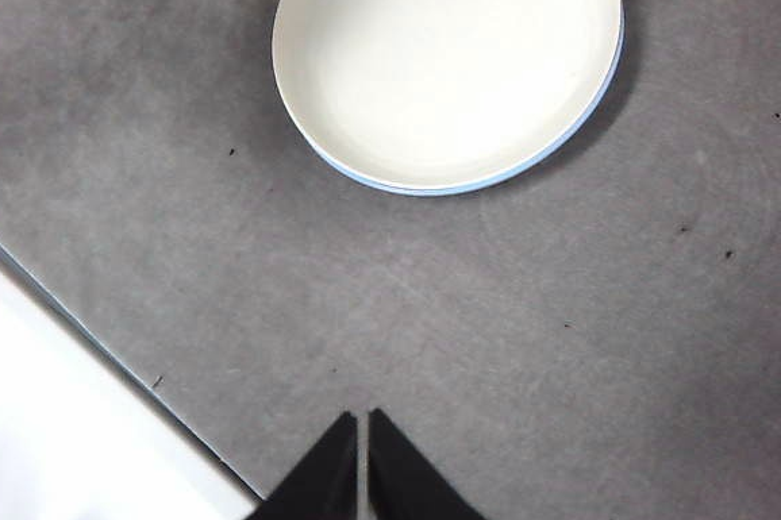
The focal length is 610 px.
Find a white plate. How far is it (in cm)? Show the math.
Location: (445, 65)
Edges: (276, 79), (611, 79)
Size in the image = 611 - 276 = 335 px
Actual size ~ 19.5 cm
Distance = focal length * actual size / size in the image = 610 * 19.5 / 335 = 35.5 cm
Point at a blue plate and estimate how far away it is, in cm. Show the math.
Location: (496, 177)
Edges: (274, 79), (612, 79)
Size in the image = 612 - 274 = 338 px
Actual size ~ 19.6 cm
Distance = focal length * actual size / size in the image = 610 * 19.6 / 338 = 35.4 cm
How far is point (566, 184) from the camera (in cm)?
34.2
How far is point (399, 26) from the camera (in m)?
0.391
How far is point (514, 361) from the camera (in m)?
0.324
